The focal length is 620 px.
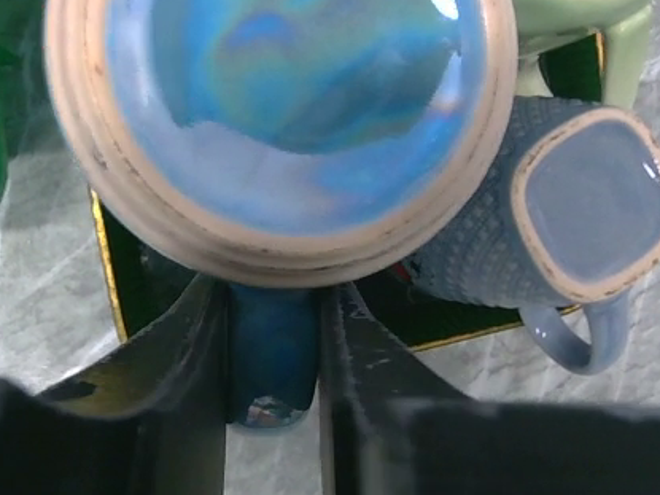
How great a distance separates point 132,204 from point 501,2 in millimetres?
74

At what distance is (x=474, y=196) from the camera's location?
15.4cm

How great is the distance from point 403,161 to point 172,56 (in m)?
0.042

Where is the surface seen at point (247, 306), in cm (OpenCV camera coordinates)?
(-1.6, 1.1, 12.3)

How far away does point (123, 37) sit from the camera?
94 mm

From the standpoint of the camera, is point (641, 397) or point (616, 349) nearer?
point (616, 349)

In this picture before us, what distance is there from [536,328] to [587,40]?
105 millimetres

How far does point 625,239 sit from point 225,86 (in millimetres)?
105

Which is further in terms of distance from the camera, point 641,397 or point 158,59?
point 641,397

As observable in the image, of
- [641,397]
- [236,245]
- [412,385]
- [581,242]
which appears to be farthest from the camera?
[641,397]

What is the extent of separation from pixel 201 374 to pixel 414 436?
58 mm

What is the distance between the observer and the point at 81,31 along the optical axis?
0.303ft

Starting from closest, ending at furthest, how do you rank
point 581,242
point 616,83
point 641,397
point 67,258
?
point 581,242 < point 616,83 < point 67,258 < point 641,397

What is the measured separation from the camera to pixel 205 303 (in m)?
0.113

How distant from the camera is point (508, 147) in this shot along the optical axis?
148 millimetres

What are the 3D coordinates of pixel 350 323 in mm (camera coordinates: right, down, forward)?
(3, 12, 105)

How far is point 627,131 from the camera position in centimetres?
14.8

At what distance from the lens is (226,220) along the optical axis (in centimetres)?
10.1

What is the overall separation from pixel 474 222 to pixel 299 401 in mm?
62

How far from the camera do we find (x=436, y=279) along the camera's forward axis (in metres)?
0.189

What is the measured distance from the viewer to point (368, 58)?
10.3 centimetres

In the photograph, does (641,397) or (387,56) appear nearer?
(387,56)

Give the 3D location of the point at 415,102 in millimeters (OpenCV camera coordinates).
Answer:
(15, -25, 107)
